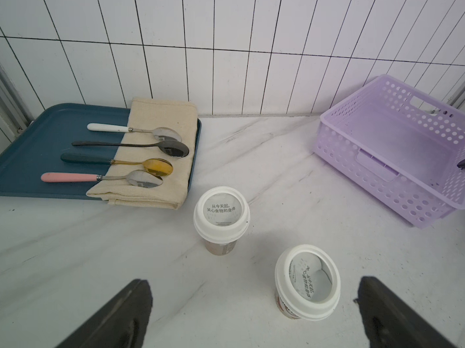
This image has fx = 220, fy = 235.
1. From the camera's view, which way, right or left, would the white-lidded yogurt cup at (305, 272) need to slide to meet the gripper?
left
2. If this image were displayed normally, would the white-lidded yogurt cup at (305, 272) show up on the right or left half?
right
